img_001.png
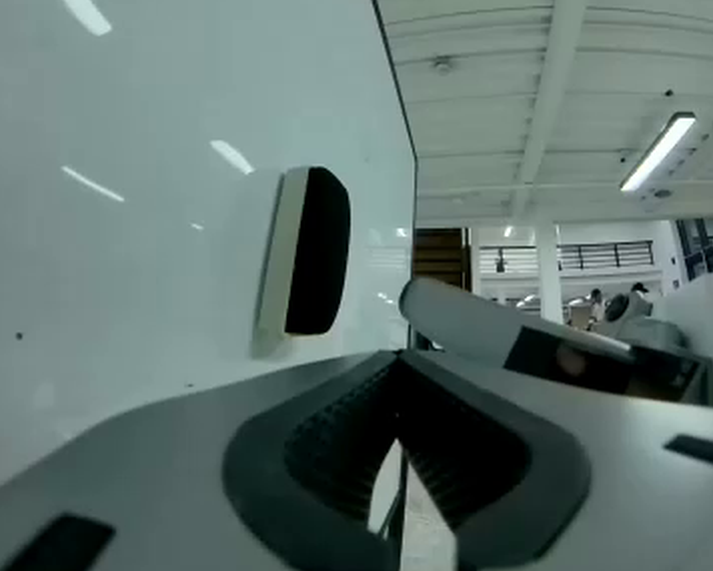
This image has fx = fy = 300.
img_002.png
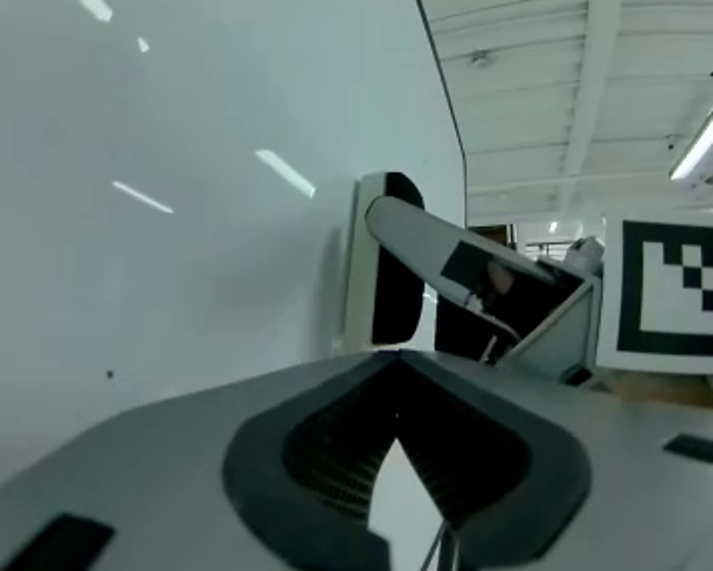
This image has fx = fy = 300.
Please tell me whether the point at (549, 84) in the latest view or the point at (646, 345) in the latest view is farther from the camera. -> the point at (549, 84) in the latest view
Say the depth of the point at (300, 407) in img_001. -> 8 centimeters
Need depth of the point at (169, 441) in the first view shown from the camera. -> 6 centimeters
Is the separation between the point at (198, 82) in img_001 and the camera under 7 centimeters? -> no
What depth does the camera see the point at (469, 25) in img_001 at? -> 130 centimeters
